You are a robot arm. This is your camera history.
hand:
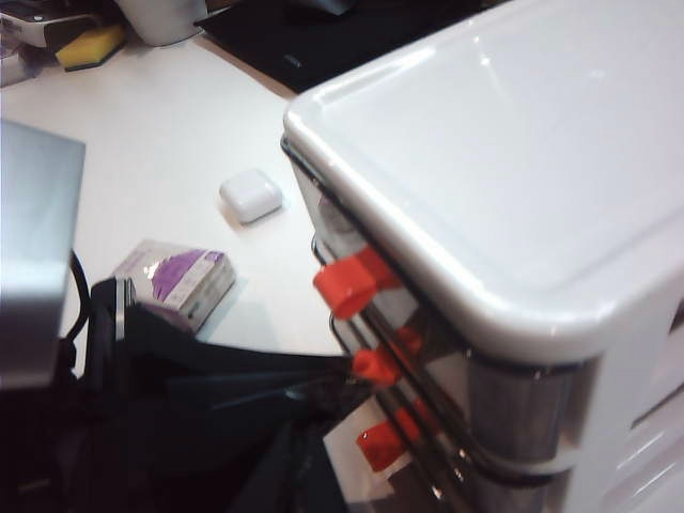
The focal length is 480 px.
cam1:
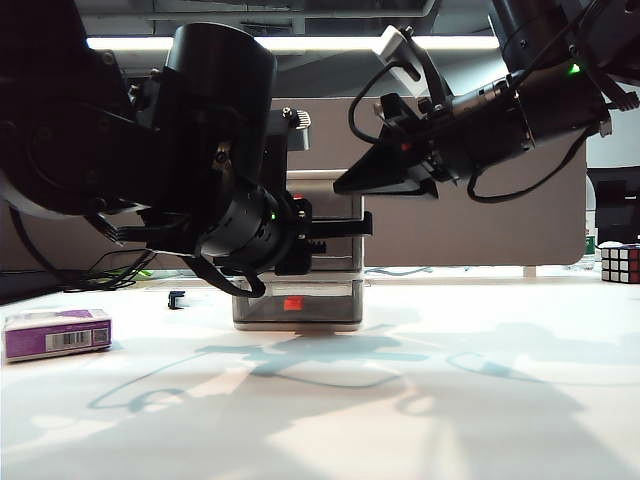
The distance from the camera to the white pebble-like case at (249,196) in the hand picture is 39 cm.
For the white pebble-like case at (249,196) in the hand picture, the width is 4 cm.
